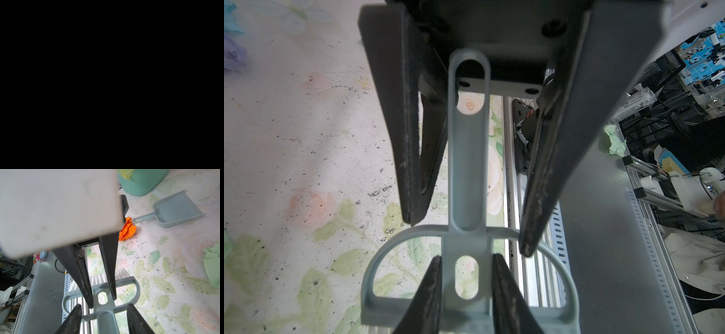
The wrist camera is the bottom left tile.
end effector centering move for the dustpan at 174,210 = 246 millimetres to the right, 76 millimetres up
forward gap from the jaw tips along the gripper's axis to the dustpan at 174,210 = 284 millimetres
